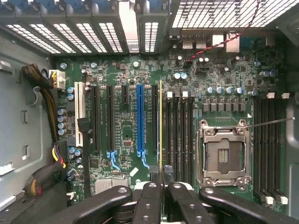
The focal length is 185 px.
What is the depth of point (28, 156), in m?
0.202
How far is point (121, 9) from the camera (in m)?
0.149
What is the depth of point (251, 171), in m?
0.264
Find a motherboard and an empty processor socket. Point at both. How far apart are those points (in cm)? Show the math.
Motherboard: pixel (122, 131), depth ≈ 26.0 cm
Empty processor socket: pixel (224, 154), depth ≈ 26.1 cm
Difference across the image ≈ 14.9 cm
Depth difference = 26.1 − 26.0 = 0.1 cm
Total distance = √(difference across the image² + depth difference²) = √(14.9² + 0.1²) = 14.9 cm
